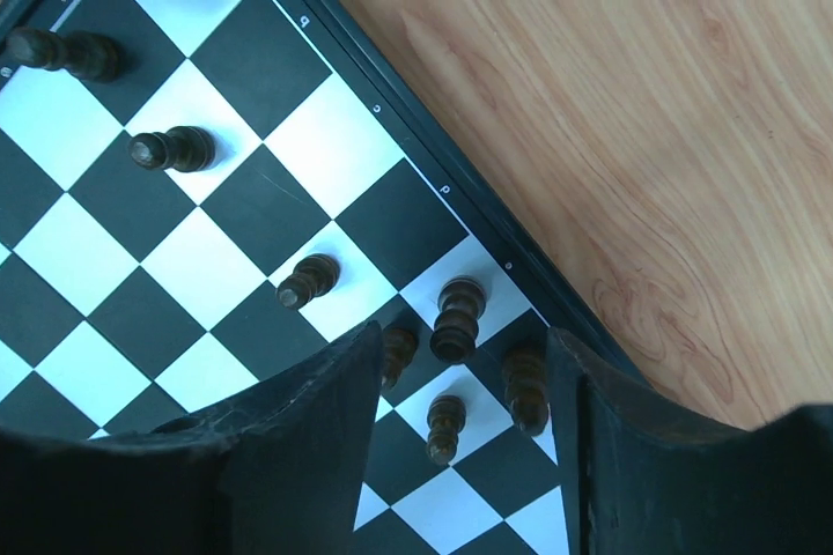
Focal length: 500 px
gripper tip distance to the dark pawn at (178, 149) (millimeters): 109
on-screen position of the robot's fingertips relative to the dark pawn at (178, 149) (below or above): below
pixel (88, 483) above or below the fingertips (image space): below
